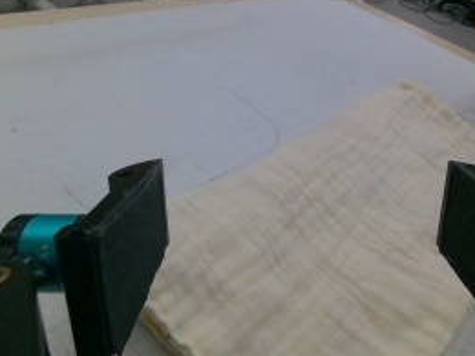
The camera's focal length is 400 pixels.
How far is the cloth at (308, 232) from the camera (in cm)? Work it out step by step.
True span ≈ 13.7 cm
Edges: (222, 181), (459, 322)
Span in the image = √((459 - 222)² + (322 - 181)²) = 276 px
Depth = focal length · true span / span in the image = 400 · 13.7 / 276 = 19.9 cm
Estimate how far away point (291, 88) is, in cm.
33.4
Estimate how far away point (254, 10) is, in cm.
46.2
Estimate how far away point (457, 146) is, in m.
0.314
